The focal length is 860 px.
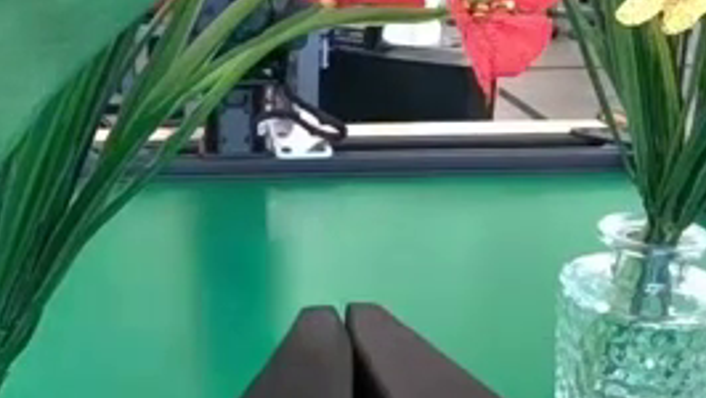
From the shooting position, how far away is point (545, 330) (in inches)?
20.73

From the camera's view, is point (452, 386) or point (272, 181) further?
point (272, 181)

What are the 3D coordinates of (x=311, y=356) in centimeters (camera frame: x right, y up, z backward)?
(-0.4, -1.6, -8.8)

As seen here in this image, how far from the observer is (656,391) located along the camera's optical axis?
0.383 metres

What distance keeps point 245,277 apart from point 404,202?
0.635ft

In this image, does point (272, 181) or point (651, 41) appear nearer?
point (651, 41)

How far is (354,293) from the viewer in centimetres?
55.9

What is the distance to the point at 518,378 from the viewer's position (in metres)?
0.473

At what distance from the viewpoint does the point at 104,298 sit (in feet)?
1.737

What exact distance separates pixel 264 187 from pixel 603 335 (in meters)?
0.413

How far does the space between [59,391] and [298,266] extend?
0.669ft

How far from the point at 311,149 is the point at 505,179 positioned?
17.6 centimetres

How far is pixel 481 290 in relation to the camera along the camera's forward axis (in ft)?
1.880

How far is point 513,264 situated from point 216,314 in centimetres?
21.5

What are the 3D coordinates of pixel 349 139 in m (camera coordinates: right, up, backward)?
(-0.006, 0.057, -0.833)

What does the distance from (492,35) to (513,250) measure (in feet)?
1.592

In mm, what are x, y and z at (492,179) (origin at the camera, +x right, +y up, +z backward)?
(121, 17, -791)

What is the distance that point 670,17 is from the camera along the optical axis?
23.0 centimetres

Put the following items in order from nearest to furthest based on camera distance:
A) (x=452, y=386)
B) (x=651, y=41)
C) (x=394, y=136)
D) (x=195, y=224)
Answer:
(x=452, y=386) < (x=651, y=41) < (x=195, y=224) < (x=394, y=136)

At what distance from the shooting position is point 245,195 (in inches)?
28.59

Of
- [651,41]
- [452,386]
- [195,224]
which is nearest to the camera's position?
[452,386]

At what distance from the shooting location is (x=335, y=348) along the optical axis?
0.091 m

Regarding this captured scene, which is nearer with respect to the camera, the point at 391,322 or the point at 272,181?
the point at 391,322
